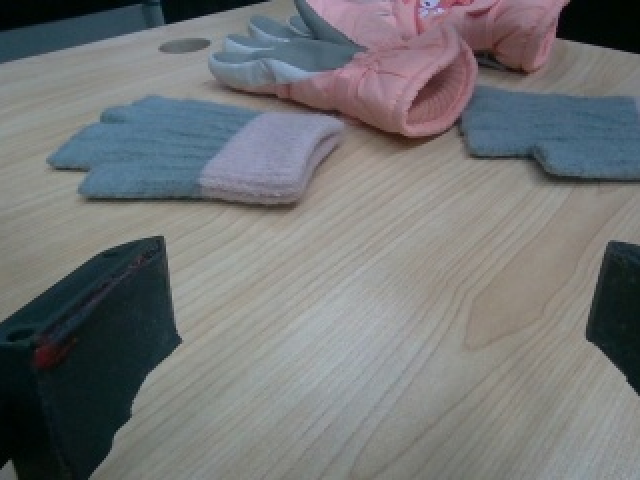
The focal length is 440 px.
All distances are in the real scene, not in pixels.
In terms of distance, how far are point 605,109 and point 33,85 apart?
428 mm

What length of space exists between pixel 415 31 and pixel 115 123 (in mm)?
238

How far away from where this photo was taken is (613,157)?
223 millimetres

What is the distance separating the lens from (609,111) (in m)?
0.255

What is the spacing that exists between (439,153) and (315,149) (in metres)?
0.075

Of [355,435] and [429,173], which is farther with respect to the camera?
[429,173]

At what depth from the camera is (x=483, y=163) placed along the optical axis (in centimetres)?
24.2

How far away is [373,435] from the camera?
0.419 feet

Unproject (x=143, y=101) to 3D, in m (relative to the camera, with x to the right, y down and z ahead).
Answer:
(-0.121, -0.096, 0.304)

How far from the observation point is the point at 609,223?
7.74 inches

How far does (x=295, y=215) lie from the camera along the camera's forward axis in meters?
0.212

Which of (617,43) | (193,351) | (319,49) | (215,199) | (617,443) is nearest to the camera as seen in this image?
(617,443)

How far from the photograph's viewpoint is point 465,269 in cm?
17.9

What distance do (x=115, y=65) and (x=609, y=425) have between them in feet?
1.437

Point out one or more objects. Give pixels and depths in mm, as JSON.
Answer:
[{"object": "pink cuff", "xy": [263, 159], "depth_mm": 225}]

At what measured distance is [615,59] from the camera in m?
0.364

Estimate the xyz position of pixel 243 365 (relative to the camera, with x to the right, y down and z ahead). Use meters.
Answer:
(-0.026, 0.043, 0.149)

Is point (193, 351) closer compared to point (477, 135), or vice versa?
point (193, 351)
